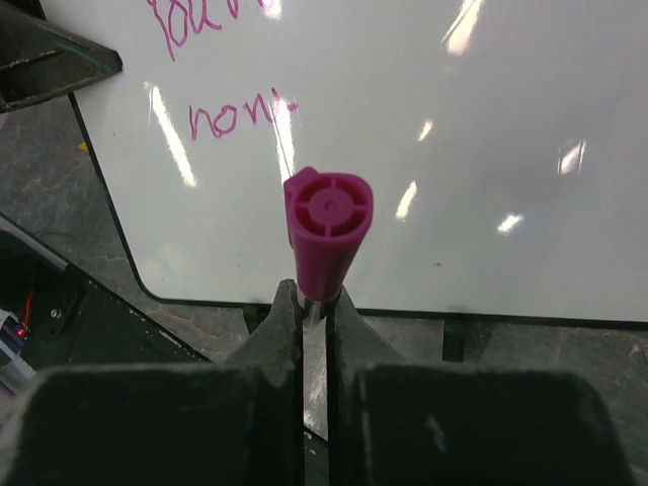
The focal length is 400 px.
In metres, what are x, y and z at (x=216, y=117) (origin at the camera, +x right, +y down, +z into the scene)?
(-0.069, -0.082, 0.258)

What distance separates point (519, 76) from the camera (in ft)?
0.621

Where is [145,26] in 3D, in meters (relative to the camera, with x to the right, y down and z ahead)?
(-0.113, -0.138, 0.250)

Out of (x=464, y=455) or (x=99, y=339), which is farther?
(x=99, y=339)

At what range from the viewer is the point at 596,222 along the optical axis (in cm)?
19.8

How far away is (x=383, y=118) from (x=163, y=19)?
0.497ft

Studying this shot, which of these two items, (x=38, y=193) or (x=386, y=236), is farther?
(x=38, y=193)

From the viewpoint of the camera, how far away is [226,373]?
3.5 cm

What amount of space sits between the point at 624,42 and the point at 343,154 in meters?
0.141

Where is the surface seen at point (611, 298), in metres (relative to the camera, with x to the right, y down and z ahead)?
(0.153, 0.029, 0.207)

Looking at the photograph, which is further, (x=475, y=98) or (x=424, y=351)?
(x=424, y=351)

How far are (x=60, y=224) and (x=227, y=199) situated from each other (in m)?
0.322

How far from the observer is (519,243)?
0.218 metres

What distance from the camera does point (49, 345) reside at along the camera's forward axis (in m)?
0.430

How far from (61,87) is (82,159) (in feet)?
0.821

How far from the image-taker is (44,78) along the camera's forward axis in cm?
26.9

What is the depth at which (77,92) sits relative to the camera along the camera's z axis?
288mm

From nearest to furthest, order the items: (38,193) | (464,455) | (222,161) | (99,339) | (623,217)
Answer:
(464,455) < (623,217) < (222,161) < (99,339) < (38,193)

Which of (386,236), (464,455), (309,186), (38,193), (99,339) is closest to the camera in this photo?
(464,455)

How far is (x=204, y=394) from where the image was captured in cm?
3.4

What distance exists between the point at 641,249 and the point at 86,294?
483mm

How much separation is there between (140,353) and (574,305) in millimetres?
364

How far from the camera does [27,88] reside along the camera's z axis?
269 millimetres
